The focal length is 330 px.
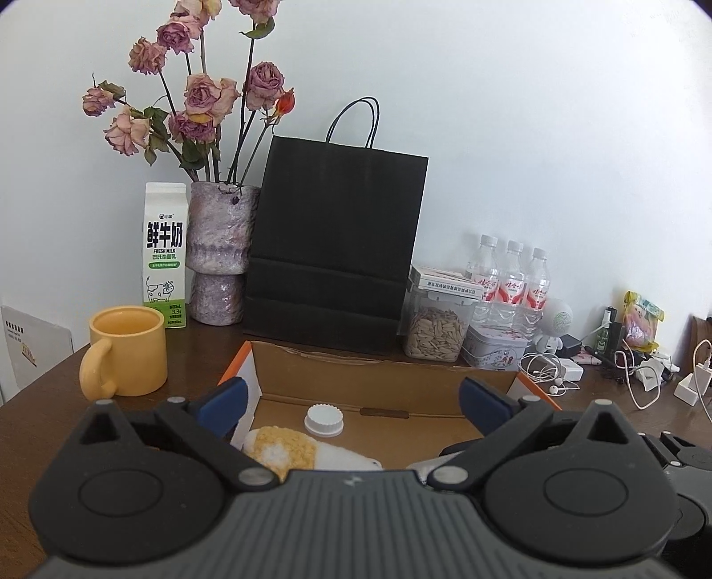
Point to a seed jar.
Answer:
(438, 325)

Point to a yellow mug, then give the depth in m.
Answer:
(127, 352), 0.285 m

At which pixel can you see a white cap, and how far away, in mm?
(324, 420), 322 mm

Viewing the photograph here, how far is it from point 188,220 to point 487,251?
1.777 ft

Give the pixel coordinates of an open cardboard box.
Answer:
(383, 379)

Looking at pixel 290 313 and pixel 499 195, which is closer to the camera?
pixel 290 313

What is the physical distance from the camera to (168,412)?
81 mm

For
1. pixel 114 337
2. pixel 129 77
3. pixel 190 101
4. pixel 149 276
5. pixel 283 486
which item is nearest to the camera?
pixel 283 486

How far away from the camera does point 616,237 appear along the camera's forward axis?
624mm

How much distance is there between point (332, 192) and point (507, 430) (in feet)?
1.548

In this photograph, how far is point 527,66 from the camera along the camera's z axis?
526mm

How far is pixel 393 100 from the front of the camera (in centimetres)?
55.3

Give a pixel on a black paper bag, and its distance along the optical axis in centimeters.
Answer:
(334, 245), 51.2 centimeters

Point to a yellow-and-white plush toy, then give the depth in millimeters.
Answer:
(285, 450), 211 millimeters

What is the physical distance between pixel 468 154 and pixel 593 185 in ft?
1.099

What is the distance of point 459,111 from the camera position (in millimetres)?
558

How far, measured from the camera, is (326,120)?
22.03 inches

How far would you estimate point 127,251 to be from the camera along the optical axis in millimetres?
609

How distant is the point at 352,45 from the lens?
0.519 meters

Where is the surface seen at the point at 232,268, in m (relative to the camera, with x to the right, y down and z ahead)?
(-0.196, -0.046, 0.514)

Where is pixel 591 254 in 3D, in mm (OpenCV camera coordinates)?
(558, -100, 633)

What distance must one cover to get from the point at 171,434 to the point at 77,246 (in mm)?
836

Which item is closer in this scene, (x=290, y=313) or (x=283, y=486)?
(x=283, y=486)
